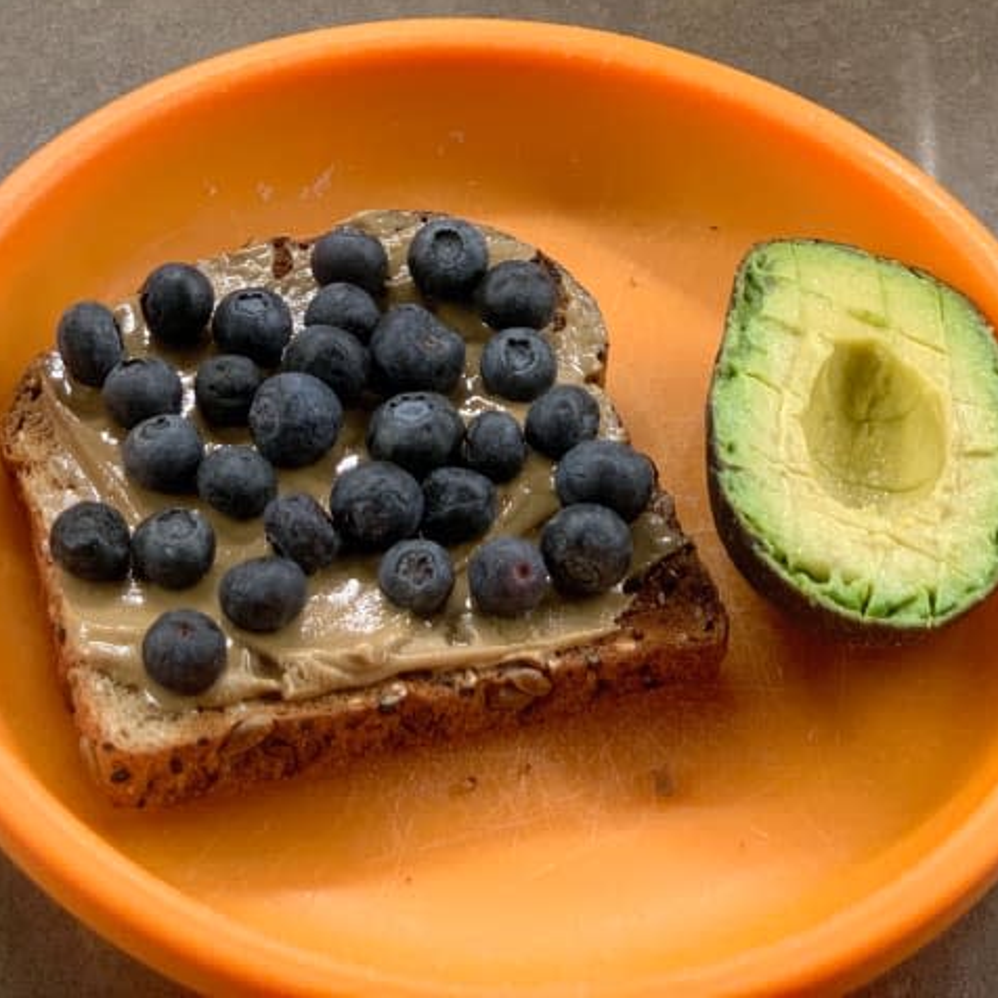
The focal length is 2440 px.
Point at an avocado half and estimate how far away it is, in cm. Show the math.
Location: (864, 441)
Endpoints: (797, 240), (927, 630)
Apparent size = sqrt((927 - 797)^2 + (630 - 240)^2) = 411 px
Physical size ≈ 6.6 cm
Depth = focal length * physical size / apparent size = 2440 * 6.6 / 411 = 39.2 cm
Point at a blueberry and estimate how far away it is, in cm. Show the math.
Location: (414, 351)
Endpoints: (372, 338), (462, 365)
Apparent size = sqrt((462 - 372)^2 + (365 - 338)^2) = 94 px
Physical size ≈ 1.6 cm
Depth = focal length * physical size / apparent size = 2440 * 1.6 / 94 = 41.5 cm
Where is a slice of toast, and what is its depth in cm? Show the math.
Location: (342, 621)
Endpoints: (40, 577), (713, 590)
Apparent size = sqrt((713 - 40)^2 + (590 - 577)^2) = 673 px
Physical size ≈ 10.8 cm
Depth = focal length * physical size / apparent size = 2440 * 10.8 / 673 = 39.2 cm
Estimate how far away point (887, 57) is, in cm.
51.5
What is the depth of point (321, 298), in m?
0.42
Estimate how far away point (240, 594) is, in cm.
38.1
